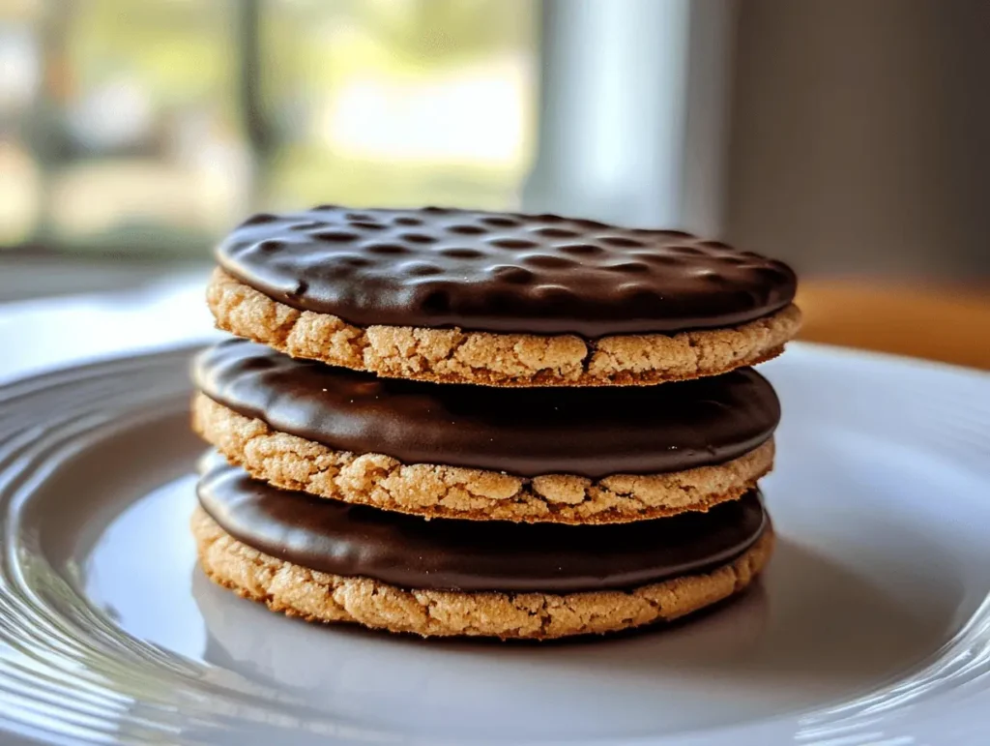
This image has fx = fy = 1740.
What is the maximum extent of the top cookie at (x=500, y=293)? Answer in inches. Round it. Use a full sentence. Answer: Measured end to end, the top cookie at (x=500, y=293) is approximately 3 inches.
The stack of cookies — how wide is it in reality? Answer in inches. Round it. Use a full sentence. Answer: Width-wise, the stack of cookies comes in at 3 inches.
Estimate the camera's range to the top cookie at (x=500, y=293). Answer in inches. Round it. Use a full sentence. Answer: The top cookie at (x=500, y=293) has a depth from the camera of 8 inches.
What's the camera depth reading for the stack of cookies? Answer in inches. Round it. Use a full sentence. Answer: The stack of cookies has a depth from the camera of 8 inches.
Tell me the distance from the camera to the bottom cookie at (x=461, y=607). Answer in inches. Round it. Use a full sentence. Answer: The camera is separated from the bottom cookie at (x=461, y=607) by 8 inches.
